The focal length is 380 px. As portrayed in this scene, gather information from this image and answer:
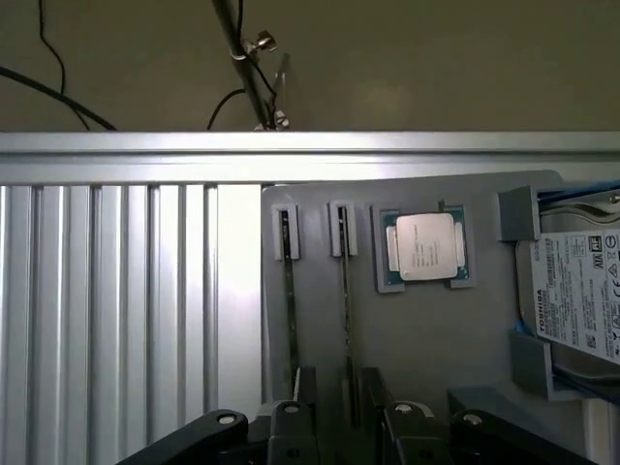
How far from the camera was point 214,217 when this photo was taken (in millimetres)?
267

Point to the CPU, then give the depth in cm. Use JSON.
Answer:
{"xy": [426, 247], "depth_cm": 24.3}

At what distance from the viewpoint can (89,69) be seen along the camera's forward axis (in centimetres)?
111.6

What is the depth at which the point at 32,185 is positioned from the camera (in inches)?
10.37

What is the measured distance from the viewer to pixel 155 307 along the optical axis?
264mm

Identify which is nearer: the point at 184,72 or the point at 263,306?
the point at 263,306

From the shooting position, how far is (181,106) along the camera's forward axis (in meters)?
1.110

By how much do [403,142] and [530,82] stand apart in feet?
3.726

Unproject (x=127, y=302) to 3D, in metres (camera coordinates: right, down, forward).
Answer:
(-0.126, 0.045, 0.262)

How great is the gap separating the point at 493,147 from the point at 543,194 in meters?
0.058

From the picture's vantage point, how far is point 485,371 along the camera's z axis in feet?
0.836

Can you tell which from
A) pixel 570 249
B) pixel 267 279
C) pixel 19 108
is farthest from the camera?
pixel 19 108

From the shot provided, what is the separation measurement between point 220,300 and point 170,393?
0.072 meters

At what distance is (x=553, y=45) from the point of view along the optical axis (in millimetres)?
1153

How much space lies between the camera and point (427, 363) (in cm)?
25.4

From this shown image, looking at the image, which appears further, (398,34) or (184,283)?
(398,34)

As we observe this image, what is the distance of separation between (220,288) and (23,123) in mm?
1213

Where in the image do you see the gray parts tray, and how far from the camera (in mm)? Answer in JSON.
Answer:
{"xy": [436, 339], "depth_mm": 255}

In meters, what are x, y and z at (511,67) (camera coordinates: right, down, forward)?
(0.615, -0.515, 1.145)

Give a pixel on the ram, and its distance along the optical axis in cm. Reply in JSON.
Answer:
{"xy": [346, 301], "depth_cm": 25.2}

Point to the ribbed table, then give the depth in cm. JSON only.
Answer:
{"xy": [117, 310], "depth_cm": 26.1}
